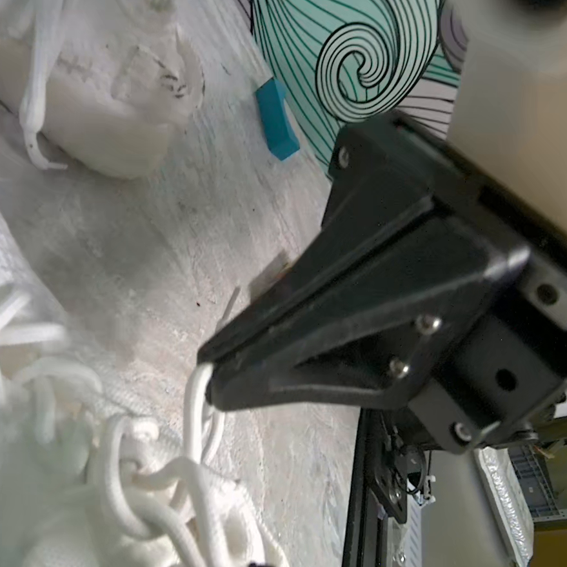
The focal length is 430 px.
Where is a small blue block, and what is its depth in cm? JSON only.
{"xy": [281, 139], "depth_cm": 45.6}
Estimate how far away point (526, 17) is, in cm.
8.3
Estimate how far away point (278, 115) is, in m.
0.459
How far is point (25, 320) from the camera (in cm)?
12.5
